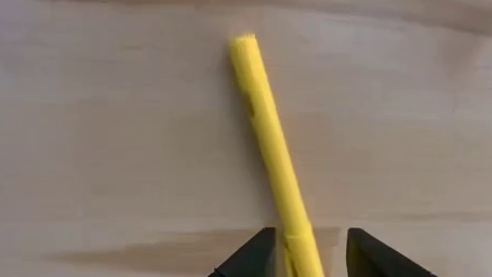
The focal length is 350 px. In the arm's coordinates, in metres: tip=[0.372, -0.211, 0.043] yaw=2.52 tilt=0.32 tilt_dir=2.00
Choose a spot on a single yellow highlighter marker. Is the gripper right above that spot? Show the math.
Single yellow highlighter marker: pixel (278, 176)
Where the gripper would land: (282, 188)
Offset right in the picture ≈ -0.002 m
Offset up in the picture ≈ 0.005 m
Picture right, in the arm's axes = (cos(yaw), sin(yaw)) = (cos(2.52), sin(2.52)) = (-0.813, 0.582)
Picture up, in the arm's axes = (-sin(yaw), cos(yaw)) = (-0.582, -0.813)
Move = offset right × picture right + offset up × picture up = -0.002 × (-0.813, 0.582) + 0.005 × (-0.582, -0.813) = (-0.001, -0.005) m
New position = tip + move = (0.372, -0.211) + (-0.001, -0.005) = (0.371, -0.216) m
Length of the move = √((-0.001)² + (-0.005)²) = 0.005 m
Lined up (within 0.02 m)? 0.005 < 0.02, so yes
